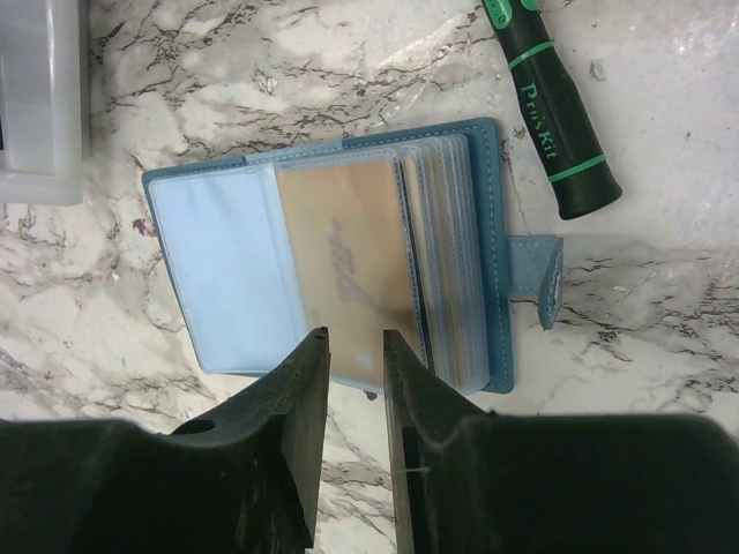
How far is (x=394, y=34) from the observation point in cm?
15.2

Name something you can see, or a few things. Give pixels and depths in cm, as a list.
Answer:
- counter (647, 231): 14.0 cm
- open blue card holder (221, 277): 20.2 cm
- screwdriver (552, 109): 12.6 cm

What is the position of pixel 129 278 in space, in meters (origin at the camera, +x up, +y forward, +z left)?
(0.001, 0.262, 0.142)

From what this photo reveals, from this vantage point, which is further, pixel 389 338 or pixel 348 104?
pixel 348 104

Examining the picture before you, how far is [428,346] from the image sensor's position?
0.525 ft

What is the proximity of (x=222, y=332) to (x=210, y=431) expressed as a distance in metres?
0.148

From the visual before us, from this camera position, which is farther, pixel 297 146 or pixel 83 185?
pixel 83 185

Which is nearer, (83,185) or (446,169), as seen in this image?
(446,169)

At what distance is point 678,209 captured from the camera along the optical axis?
13.4cm

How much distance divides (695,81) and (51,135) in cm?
23.8

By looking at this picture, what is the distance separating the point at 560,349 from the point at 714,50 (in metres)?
0.101

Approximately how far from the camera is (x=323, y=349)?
0.464 ft

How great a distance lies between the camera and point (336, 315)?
178mm

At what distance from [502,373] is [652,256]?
0.067 m

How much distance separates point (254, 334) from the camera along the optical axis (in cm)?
20.6

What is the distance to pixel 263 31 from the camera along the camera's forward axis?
0.172 metres

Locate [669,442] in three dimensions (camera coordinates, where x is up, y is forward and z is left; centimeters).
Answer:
(-1.2, 3.2, -2.1)

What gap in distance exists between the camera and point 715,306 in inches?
5.48
